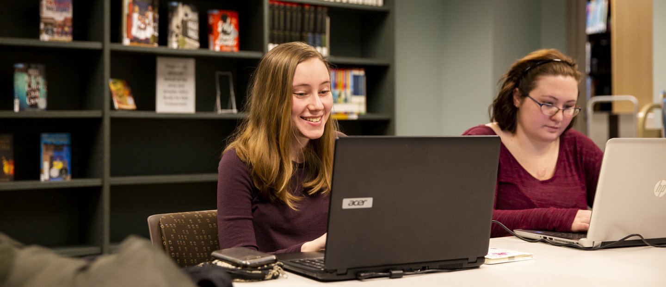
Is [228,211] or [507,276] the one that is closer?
[507,276]

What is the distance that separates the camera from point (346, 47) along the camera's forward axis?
3.94m

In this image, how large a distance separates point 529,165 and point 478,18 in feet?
7.11

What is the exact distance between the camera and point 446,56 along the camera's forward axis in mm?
4273

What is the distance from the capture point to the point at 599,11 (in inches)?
211

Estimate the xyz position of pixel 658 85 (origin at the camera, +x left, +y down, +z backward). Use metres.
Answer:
(-1.95, -0.35, -3.68)

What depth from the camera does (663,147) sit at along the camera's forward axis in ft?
4.96

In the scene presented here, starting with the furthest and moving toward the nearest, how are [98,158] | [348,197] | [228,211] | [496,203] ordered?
1. [98,158]
2. [496,203]
3. [228,211]
4. [348,197]

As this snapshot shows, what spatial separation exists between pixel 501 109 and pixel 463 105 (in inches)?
79.1

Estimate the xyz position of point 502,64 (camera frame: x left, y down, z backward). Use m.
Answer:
(-1.10, -0.51, -3.98)

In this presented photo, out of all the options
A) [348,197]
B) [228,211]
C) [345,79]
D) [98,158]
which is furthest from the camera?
[345,79]

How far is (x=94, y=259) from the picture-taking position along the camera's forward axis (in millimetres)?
746

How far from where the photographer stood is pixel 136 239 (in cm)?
70

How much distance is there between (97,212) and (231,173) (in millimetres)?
1705

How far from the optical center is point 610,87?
5477 millimetres

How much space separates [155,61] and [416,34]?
181cm

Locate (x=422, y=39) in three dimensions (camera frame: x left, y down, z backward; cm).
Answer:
(-62, -72, -422)

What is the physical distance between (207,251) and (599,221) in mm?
986

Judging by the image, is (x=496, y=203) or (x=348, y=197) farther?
(x=496, y=203)

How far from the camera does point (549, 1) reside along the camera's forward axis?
13.7ft

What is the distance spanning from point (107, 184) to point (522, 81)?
1975 millimetres

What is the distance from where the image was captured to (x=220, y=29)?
3.30 meters

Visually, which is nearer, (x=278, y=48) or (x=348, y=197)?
(x=348, y=197)
